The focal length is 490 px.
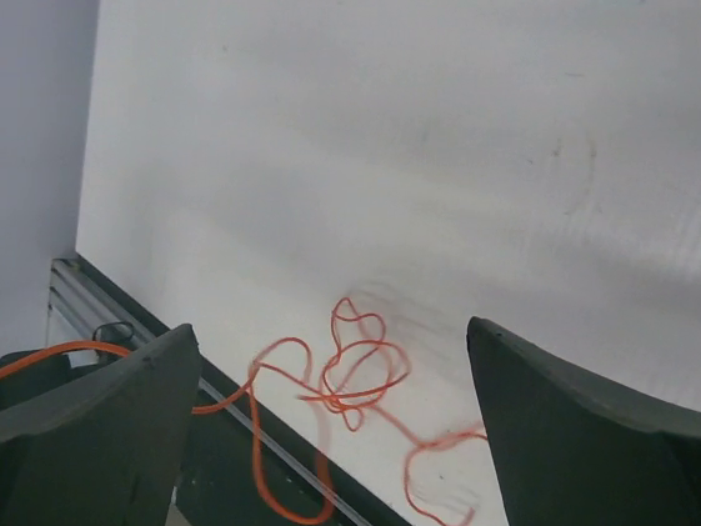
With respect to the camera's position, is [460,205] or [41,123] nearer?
[460,205]

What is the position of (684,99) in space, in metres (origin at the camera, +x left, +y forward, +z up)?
(-0.140, 0.207, 0.068)

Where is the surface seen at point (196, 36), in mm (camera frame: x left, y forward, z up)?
(142, 447, 208)

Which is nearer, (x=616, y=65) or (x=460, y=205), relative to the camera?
(x=616, y=65)

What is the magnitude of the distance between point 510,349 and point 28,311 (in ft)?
2.589

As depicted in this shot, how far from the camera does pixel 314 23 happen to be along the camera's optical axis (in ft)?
1.144

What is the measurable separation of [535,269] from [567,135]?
0.066m

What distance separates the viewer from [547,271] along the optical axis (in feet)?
0.797

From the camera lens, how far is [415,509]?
29.3cm

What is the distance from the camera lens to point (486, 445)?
0.264m

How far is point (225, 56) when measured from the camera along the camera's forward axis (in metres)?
0.418

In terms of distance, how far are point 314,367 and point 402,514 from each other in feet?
0.367

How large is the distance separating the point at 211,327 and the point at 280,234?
124 mm

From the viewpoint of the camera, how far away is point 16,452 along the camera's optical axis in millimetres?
62

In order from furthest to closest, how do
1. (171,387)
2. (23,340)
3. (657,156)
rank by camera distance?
1. (23,340)
2. (657,156)
3. (171,387)

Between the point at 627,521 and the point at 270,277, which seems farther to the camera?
the point at 270,277

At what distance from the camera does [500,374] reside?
0.122 meters

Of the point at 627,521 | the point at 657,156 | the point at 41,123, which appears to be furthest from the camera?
the point at 41,123

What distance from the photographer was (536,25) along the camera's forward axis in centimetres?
24.7

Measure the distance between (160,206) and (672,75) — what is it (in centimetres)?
43.6

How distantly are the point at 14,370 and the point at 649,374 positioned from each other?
0.472m

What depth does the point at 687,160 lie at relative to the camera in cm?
20.6

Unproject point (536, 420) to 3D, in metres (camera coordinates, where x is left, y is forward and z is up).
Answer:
(-0.038, 0.100, -0.032)
